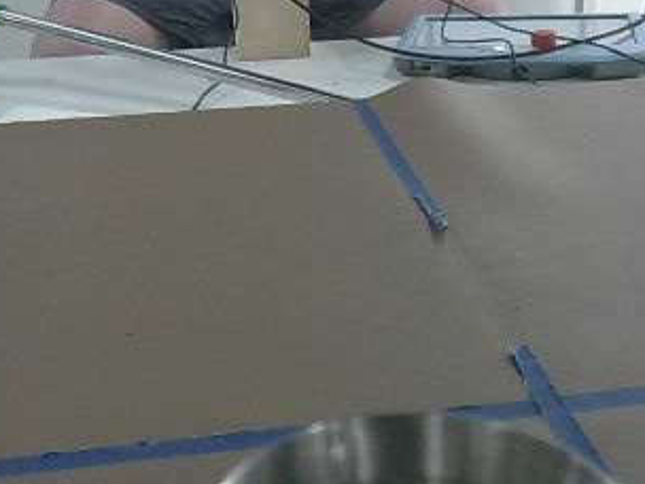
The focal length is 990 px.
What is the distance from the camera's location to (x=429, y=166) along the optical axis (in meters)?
0.56

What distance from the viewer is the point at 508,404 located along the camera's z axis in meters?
0.33

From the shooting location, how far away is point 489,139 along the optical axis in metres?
0.60

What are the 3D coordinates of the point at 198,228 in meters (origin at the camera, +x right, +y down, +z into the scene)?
(-0.061, -0.007, 0.488)

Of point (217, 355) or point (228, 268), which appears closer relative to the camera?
point (217, 355)

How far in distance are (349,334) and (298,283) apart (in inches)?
2.05

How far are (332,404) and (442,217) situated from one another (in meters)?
0.17

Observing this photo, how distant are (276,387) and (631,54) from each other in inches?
34.85

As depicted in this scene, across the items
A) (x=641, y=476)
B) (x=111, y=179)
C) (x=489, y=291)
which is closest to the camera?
(x=641, y=476)

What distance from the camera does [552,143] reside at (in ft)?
1.93

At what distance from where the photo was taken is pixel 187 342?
1.251ft

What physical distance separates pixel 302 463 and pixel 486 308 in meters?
0.24

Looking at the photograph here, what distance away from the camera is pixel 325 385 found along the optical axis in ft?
1.14

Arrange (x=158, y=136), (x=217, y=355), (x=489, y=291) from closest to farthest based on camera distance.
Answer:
(x=217, y=355)
(x=489, y=291)
(x=158, y=136)

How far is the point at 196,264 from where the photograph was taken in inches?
17.64

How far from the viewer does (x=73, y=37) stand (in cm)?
110.1

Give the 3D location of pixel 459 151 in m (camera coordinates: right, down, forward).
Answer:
(0.080, -0.052, 0.578)

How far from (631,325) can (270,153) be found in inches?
10.80

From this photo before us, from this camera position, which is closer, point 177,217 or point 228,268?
point 228,268

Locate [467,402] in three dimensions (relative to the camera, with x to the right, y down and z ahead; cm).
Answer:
(5.0, 5.5, 33.4)

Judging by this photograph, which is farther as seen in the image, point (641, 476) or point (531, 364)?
point (531, 364)

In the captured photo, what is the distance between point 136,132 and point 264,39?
65.2cm

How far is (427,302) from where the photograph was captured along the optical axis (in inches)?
15.94
